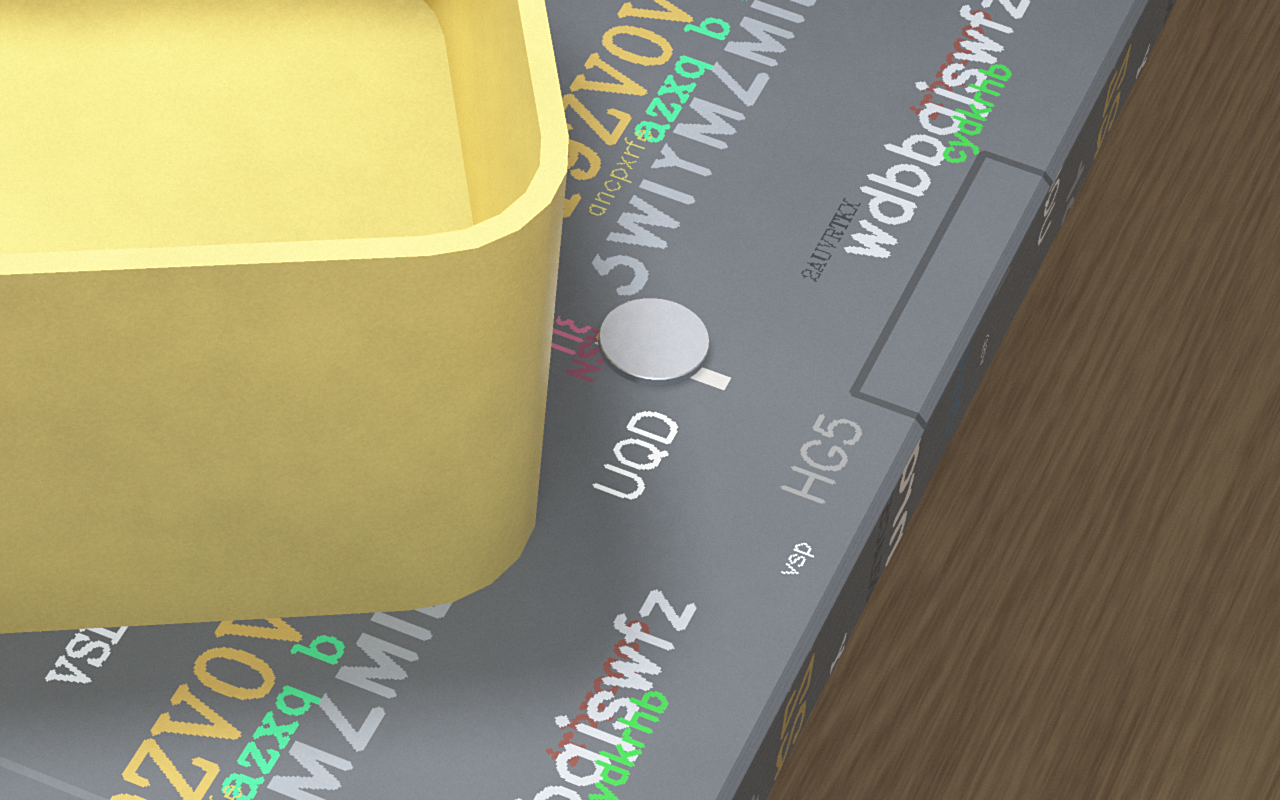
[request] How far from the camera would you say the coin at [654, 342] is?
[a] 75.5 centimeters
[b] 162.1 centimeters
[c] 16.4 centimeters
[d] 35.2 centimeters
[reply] a
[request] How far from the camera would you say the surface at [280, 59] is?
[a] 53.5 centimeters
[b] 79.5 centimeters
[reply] b
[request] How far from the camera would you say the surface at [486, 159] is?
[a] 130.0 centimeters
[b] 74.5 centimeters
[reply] b
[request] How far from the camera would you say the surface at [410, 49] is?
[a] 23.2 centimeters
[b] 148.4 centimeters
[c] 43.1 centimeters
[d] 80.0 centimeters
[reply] d
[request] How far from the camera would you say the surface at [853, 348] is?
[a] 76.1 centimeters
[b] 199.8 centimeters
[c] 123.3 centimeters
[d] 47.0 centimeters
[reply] a
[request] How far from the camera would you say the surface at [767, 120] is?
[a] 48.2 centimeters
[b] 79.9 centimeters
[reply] b
